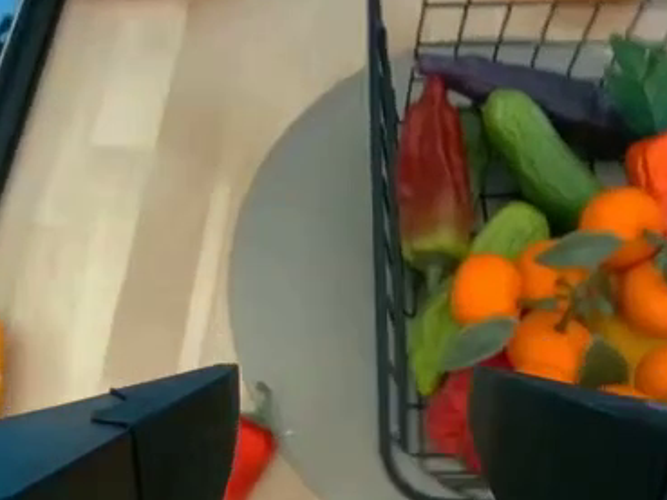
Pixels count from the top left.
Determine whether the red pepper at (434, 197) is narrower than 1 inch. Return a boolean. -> False
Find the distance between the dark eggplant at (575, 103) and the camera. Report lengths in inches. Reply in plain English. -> That's 14.5 inches.
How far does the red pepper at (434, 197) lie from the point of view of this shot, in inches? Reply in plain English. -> The depth is 12.6 inches.
